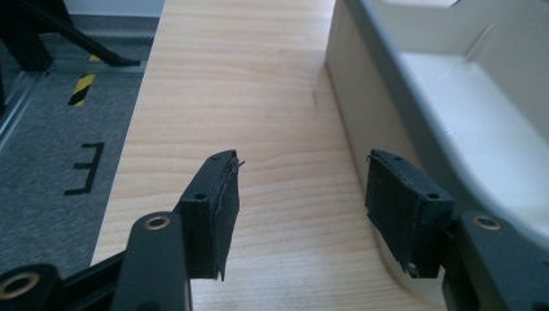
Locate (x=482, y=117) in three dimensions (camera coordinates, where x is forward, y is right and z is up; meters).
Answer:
(0.254, 0.189, 0.035)

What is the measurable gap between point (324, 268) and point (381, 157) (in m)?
0.094

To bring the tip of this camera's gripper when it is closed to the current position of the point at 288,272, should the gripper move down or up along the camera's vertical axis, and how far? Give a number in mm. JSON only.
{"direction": "down", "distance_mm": 58}

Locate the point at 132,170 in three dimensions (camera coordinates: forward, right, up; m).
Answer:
(0.188, -0.095, -0.010)

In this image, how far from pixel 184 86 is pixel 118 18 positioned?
1643 millimetres

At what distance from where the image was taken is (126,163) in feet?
0.626

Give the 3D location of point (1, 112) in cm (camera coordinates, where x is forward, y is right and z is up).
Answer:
(106.3, -103.7, 16.6)

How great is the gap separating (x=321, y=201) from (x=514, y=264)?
0.134 meters

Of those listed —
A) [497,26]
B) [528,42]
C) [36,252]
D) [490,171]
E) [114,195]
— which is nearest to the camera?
[114,195]

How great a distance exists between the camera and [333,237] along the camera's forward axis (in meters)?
0.172

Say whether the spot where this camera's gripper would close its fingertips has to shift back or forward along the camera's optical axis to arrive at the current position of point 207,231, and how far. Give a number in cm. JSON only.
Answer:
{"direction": "back", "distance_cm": 4.1}

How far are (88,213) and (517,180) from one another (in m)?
1.001

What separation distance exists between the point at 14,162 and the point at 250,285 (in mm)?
1169

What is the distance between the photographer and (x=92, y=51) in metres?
1.184

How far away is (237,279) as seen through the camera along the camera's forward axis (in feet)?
0.500

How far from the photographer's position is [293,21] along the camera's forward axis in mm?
334

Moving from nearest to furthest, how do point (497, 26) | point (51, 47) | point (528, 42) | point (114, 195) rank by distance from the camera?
point (114, 195) → point (528, 42) → point (497, 26) → point (51, 47)

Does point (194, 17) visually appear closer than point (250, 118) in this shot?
No

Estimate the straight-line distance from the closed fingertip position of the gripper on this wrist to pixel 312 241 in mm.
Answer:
72

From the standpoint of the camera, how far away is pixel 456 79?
0.934 ft

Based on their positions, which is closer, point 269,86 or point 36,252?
point 269,86

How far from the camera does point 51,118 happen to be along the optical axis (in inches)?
41.85

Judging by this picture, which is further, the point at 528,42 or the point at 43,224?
the point at 43,224

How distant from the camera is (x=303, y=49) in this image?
29.9 centimetres

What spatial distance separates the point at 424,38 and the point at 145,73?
0.942 ft

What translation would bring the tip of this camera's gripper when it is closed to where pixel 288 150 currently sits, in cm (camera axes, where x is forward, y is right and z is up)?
(9.7, 0.0, 1.1)

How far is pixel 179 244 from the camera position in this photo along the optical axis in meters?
0.060
